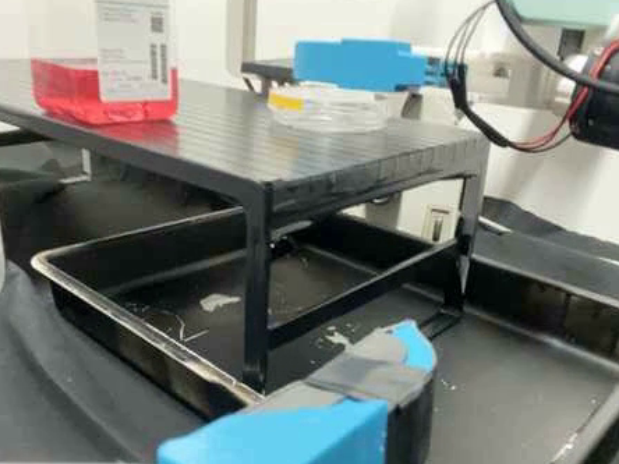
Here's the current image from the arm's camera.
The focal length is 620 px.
[request] Is the dish at (328,106) out past 0.3 m from the camera? Write 1 for yes and 0 for no.
[reply] 1
[request] Which is the more distant of the spot at (548,294) and the spot at (165,141)?
[reply] the spot at (548,294)
[request] Give the depth of the spot at (133,198) relative to the camera.
[reply] around 0.796 m
[request] Need depth of the spot at (257,294) from the camera.
[reply] around 0.310 m
[request] Camera-to-spot at (609,368) range?
[reply] around 0.464 m
[request] what is the distance from camera to the spot at (526,393) minus the distance to the spot at (318,156)
[reply] around 0.074 m
[request] Estimate the distance that separates the dish at (328,106) and the spot at (548,294).
[reply] around 0.236 m
